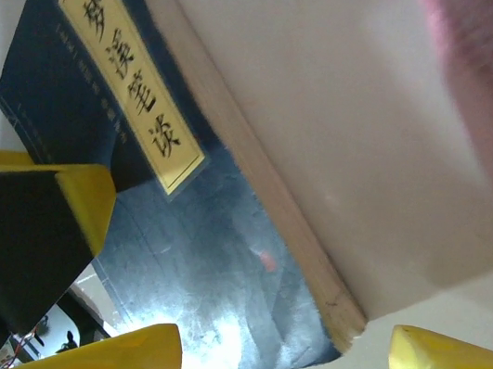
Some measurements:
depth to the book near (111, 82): 15 cm
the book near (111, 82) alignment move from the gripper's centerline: 7 cm left, 5 cm up
